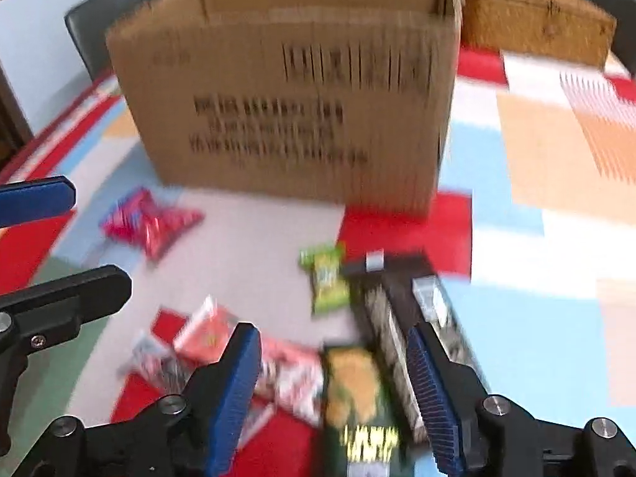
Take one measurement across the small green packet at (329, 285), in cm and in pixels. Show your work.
Physical span ≈ 4.5 cm
Endpoints: (318, 245), (336, 311)
Span in pixels = √((336 - 318)² + (311 - 245)²) = 68 px
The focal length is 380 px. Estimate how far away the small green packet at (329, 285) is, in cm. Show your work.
Distance = focal length × physical span / span in pixels = 380 × 4.5 / 68 = 25.1 cm
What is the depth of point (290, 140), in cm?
24.6
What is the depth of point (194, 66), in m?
0.213
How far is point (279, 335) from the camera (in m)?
0.225
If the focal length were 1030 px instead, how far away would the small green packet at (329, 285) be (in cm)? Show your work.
Distance = focal length × physical span / span in pixels = 1030 × 4.5 / 68 = 68.2 cm
